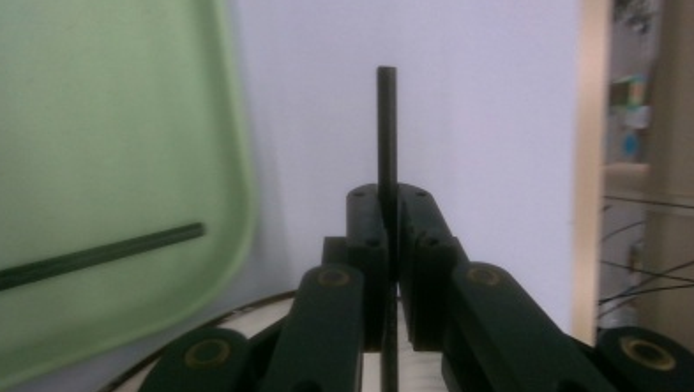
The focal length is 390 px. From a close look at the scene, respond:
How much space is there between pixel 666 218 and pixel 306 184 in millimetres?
1510

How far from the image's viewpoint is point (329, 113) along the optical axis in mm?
146

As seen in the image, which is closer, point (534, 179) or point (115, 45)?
point (115, 45)

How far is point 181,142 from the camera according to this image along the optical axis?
0.373 ft

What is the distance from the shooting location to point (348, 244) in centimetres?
7.7

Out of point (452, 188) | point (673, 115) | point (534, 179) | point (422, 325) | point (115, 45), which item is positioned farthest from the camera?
point (673, 115)

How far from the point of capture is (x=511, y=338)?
5.4cm

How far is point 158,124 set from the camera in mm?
110

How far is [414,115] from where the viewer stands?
17.1 centimetres

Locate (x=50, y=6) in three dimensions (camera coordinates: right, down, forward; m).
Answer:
(-0.073, -0.047, 0.094)

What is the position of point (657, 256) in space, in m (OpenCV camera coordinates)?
(1.021, 0.200, 1.243)

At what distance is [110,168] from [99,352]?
48 millimetres

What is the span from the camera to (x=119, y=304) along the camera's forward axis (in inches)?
4.25

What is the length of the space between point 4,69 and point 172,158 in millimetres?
42

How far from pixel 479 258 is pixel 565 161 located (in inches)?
4.06

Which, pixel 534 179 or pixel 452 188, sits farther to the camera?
pixel 534 179

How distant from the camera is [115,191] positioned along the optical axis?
0.106 meters

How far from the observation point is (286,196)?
139 millimetres

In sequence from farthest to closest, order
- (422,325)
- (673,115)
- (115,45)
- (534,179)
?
(673,115), (534,179), (115,45), (422,325)

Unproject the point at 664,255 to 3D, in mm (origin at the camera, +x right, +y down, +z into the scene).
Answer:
(1032, 192, 1229)

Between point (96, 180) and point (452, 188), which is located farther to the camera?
point (452, 188)

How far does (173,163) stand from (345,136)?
0.065 m

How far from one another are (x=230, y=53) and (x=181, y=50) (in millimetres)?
14
